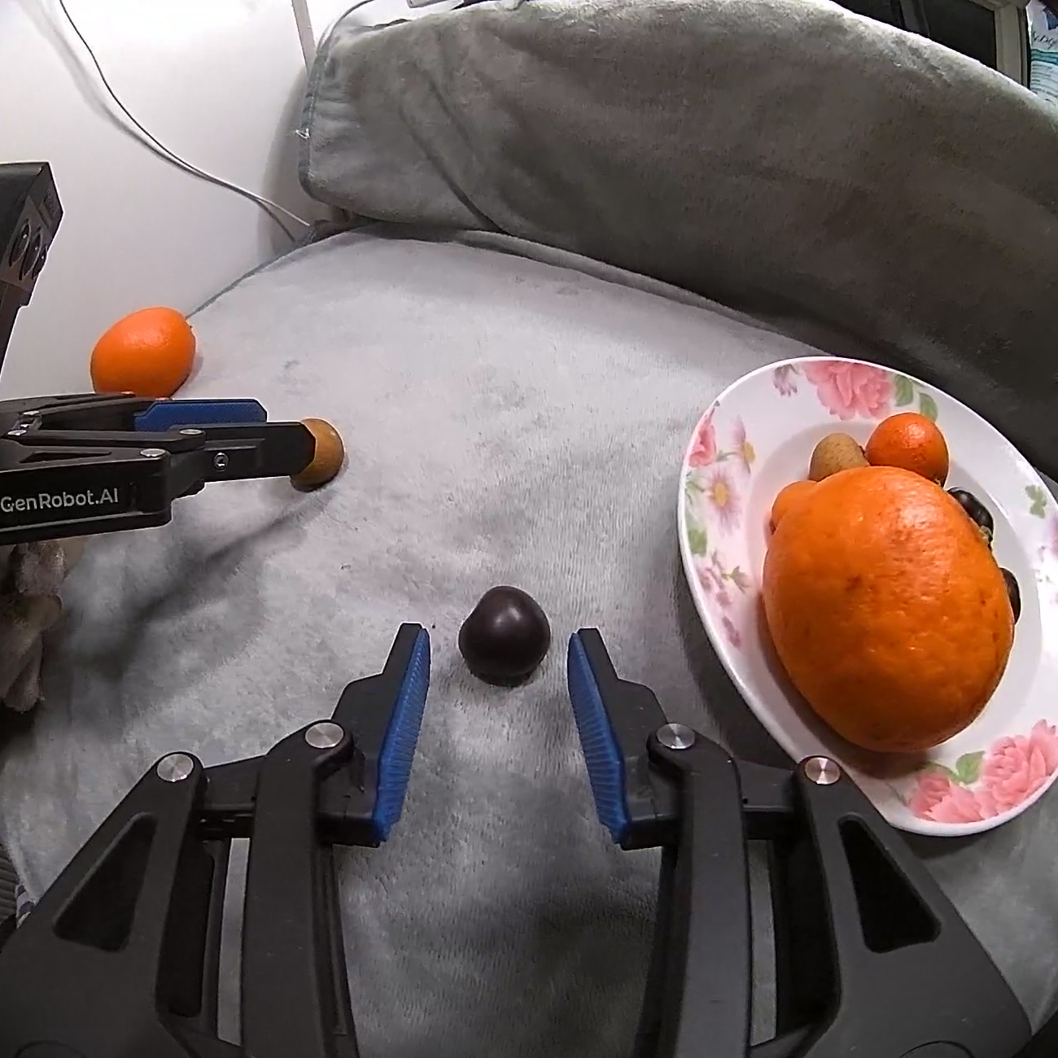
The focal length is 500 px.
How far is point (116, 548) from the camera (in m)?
0.182
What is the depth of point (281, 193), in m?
0.362
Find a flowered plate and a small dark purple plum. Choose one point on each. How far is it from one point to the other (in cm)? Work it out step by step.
Flowered plate: at (758, 431), depth ~ 15.5 cm
Small dark purple plum: at (505, 637), depth ~ 12.6 cm
Gap in the image plane ~ 10.7 cm
Depth gap = 15.5 - 12.6 = 2.9 cm
Distance = sqrt(gap in the image plane**2 + depth gap**2) = sqrt(10.7**2 + 2.9**2) = 11.1 cm
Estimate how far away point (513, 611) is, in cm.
12.9
